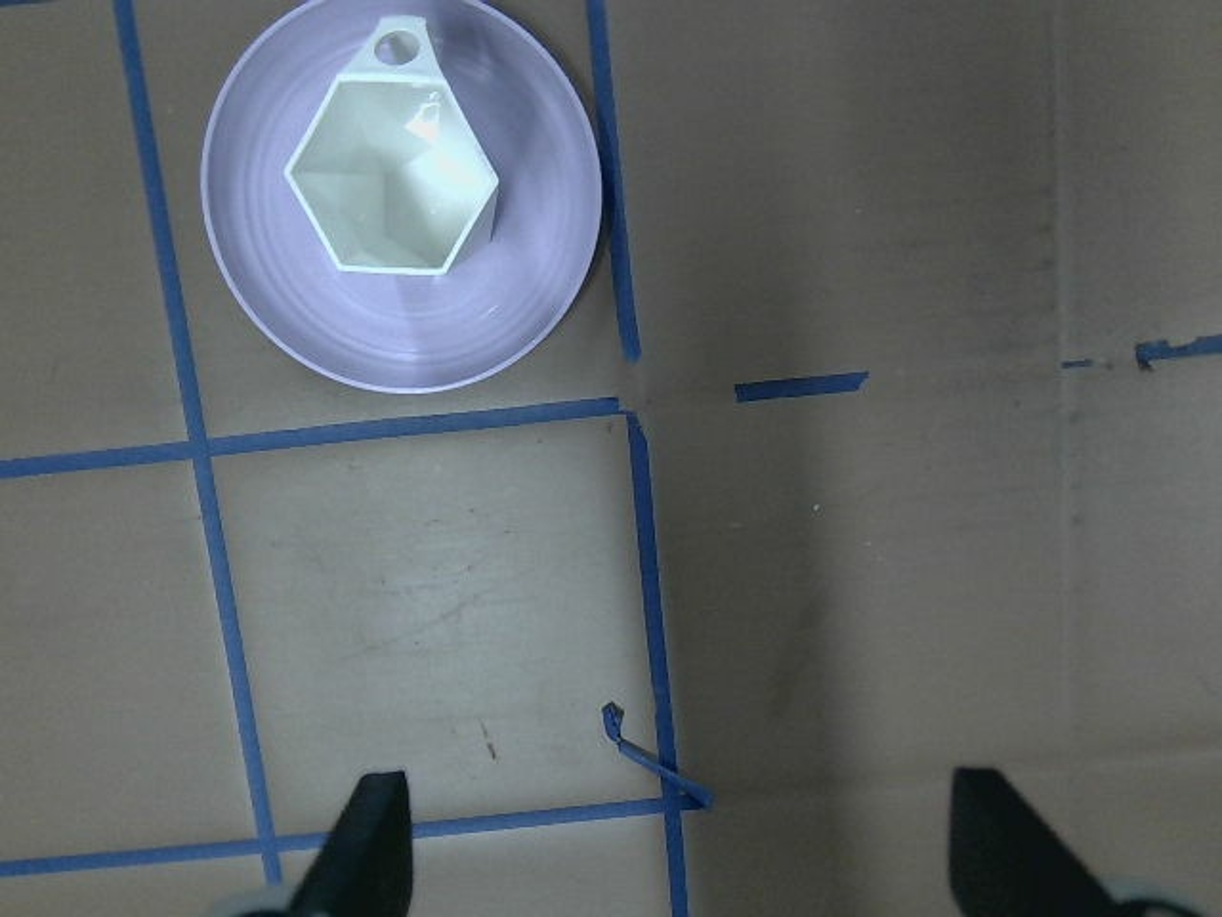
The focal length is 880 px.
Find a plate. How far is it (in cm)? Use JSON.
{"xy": [384, 344], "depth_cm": 47.3}
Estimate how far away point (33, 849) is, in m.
0.523
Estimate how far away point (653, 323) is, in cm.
48.1
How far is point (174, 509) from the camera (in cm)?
49.2
